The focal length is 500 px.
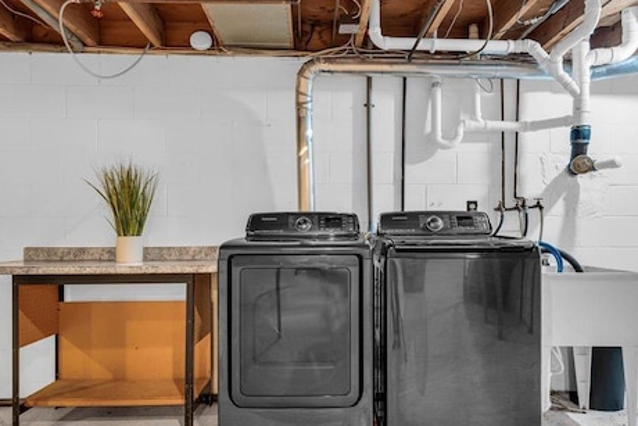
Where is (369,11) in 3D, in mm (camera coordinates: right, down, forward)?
(284, -1109, 2810)

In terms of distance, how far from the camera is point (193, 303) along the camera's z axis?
8.52 feet

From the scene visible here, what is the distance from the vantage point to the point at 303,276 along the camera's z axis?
226 centimetres

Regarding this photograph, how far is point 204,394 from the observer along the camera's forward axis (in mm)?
3108

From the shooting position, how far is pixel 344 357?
7.34 feet

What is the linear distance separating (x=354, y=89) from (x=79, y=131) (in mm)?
1794

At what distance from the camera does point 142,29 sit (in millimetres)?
2952

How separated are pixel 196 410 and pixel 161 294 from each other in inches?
29.3

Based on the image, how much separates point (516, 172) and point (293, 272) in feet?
6.15

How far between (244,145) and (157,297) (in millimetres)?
1129

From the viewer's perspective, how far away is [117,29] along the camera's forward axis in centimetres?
334

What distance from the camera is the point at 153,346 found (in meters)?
3.15

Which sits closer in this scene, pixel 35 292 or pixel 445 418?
pixel 445 418

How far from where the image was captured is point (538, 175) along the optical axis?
131 inches

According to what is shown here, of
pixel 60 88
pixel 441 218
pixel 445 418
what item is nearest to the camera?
pixel 445 418

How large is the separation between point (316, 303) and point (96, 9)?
6.54 ft

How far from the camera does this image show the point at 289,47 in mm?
3306

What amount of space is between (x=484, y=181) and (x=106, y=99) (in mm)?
2534

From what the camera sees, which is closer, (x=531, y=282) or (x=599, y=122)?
(x=531, y=282)

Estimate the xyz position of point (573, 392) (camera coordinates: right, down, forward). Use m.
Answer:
(1.66, 1.17, 3.14)

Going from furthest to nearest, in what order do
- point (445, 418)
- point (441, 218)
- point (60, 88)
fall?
point (60, 88) > point (441, 218) > point (445, 418)

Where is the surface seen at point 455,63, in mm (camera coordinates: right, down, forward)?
(856, -931, 3130)

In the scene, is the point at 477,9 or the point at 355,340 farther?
the point at 477,9
